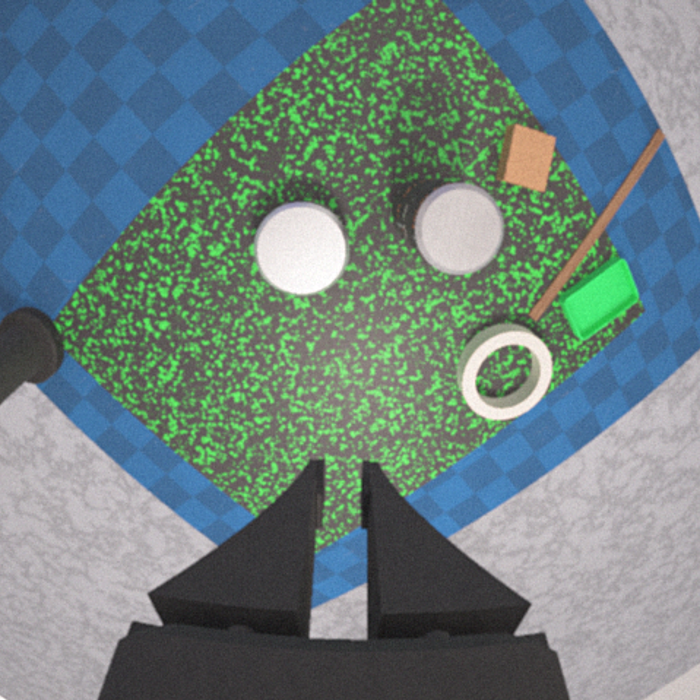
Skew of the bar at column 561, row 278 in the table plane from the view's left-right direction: 55 degrees
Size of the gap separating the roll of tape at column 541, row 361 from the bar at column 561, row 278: 13 mm
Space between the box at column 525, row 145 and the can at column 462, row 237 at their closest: 45 mm
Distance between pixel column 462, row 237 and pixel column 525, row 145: 153 mm
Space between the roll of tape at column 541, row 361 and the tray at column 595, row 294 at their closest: 41 mm
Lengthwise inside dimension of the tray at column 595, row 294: 86 mm
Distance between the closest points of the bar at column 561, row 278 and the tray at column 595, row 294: 7 mm
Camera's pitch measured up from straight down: 23 degrees
